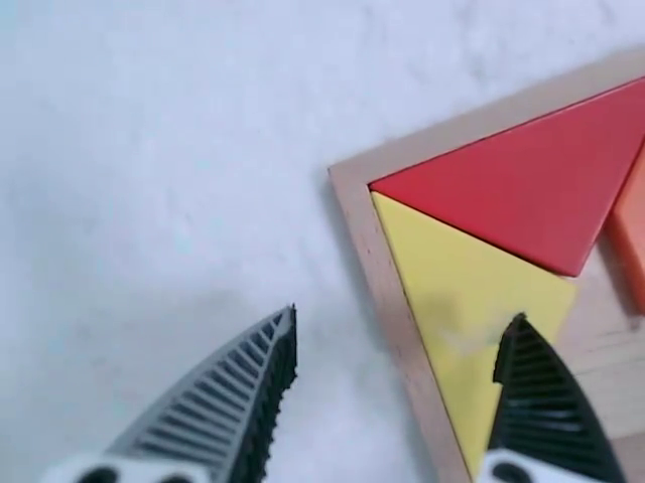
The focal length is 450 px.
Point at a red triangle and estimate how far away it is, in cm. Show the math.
Pixel: (524, 192)
Opposite edges: (507, 131), (564, 275)
Size in the image = √((564 - 507)² + (275 - 131)²) = 155 px
Real size ≈ 4.6 cm
Depth = focal length × real size / size in the image = 450 × 4.6 / 155 = 13.4 cm
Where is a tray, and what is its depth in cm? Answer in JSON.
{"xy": [355, 215], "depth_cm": 14.2}
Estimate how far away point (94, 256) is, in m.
0.161
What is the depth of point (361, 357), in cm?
14.9
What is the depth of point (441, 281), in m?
0.138
